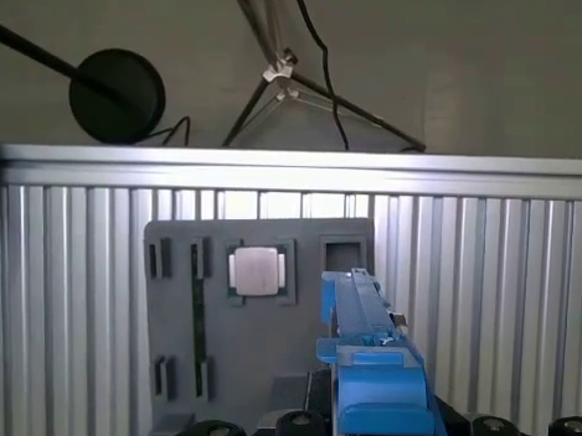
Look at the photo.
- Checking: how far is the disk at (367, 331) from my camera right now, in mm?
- It's roughly 142 millimeters from the lens.
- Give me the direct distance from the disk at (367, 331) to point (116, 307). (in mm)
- About 370 millimeters.
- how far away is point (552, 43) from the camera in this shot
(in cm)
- Maybe 122.3 centimeters.
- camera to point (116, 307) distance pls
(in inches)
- Estimated at 18.1 inches.
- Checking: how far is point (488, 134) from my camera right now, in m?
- The camera is 1.235 meters from point (488, 134).
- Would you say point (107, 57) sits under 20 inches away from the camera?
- no
